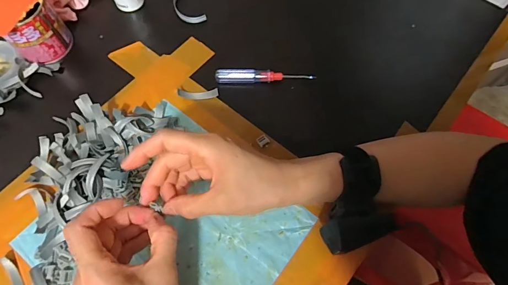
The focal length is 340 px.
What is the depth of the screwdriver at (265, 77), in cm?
41.8
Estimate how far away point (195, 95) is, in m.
0.408
